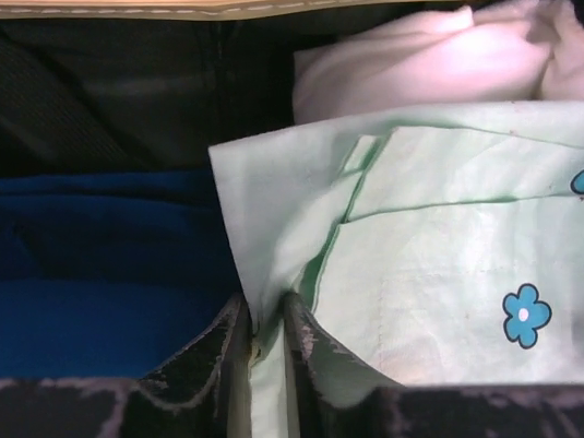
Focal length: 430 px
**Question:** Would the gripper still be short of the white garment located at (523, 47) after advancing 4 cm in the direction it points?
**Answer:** yes

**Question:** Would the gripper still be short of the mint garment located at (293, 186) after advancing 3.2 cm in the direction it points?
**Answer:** no

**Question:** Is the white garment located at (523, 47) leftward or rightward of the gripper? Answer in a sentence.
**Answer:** With the gripper as reference, the white garment located at (523, 47) sits to the right.

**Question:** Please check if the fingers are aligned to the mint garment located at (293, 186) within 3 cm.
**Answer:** no

